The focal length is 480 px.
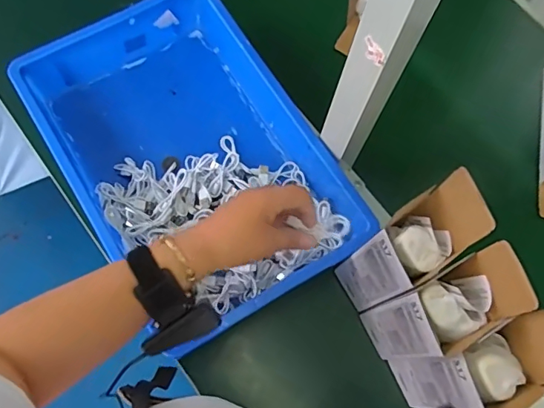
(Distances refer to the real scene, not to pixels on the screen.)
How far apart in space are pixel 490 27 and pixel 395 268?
1.922 feet

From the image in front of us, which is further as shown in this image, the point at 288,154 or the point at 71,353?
the point at 288,154

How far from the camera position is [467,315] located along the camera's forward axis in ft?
1.500

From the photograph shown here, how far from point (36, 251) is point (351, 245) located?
1252mm

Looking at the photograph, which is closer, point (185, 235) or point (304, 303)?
point (185, 235)

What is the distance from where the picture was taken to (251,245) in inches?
16.79

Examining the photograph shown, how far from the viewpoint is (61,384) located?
372 millimetres

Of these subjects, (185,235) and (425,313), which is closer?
(185,235)

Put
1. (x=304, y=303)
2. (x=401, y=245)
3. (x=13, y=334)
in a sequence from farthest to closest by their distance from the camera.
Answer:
(x=304, y=303) > (x=401, y=245) > (x=13, y=334)

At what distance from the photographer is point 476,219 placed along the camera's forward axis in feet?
1.396

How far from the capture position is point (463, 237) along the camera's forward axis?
45.2 centimetres

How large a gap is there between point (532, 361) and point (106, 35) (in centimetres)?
63.1

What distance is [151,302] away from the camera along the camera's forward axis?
1.275ft

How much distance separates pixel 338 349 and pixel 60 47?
0.585 meters

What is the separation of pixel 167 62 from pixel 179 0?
88mm

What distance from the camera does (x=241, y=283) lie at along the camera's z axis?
22.97 inches

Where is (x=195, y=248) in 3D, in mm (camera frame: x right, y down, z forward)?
(-66, 39, 408)

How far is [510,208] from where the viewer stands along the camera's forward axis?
75.7 centimetres

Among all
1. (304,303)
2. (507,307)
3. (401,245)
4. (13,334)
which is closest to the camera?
(13,334)

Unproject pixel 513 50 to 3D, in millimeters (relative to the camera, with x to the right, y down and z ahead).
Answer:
(397, -250, 857)

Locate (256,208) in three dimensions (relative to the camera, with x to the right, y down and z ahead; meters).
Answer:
(-0.015, 0.005, 0.425)

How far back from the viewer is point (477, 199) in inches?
16.47
